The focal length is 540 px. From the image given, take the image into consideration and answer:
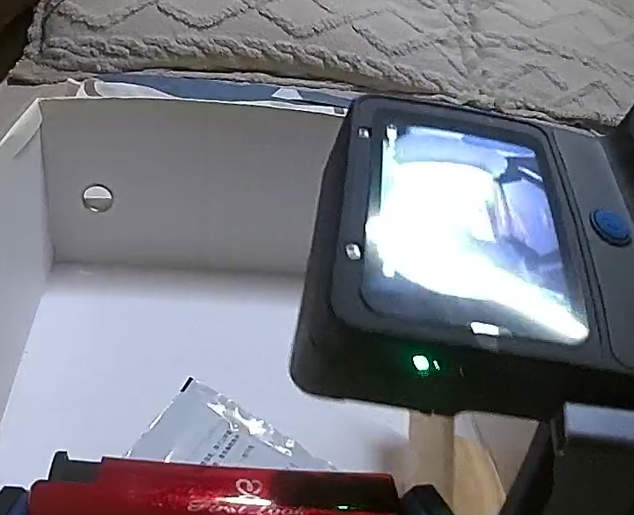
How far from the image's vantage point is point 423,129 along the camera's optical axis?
13.2 cm

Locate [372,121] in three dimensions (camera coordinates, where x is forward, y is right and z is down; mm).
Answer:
(135, 15, -34)

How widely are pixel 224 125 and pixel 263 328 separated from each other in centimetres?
12.0

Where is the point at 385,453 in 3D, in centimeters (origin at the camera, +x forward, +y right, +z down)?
(26.1, 3.7, 9.7)

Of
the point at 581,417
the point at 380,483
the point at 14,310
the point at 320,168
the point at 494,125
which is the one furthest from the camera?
the point at 320,168

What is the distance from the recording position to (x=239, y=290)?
0.337m

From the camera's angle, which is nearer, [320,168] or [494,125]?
[494,125]

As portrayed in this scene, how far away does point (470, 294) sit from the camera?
97 millimetres

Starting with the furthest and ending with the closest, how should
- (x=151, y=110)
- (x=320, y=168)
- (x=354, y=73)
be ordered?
(x=354, y=73) > (x=320, y=168) > (x=151, y=110)

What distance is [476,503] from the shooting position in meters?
0.220

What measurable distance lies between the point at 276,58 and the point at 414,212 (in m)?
0.656

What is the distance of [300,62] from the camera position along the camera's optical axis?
0.716 m

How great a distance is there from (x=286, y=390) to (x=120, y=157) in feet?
0.534

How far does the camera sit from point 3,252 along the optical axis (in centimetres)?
22.7

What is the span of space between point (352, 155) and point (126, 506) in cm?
9.1

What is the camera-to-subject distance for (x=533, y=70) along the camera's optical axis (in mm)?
826

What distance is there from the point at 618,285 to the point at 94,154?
277mm

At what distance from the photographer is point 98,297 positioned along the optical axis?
307mm

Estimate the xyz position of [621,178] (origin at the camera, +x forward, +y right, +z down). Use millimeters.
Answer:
(123, 78, -23)

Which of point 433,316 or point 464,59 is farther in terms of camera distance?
point 464,59

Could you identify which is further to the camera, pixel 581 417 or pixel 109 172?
pixel 109 172

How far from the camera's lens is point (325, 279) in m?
0.101

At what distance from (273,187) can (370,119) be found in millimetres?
193
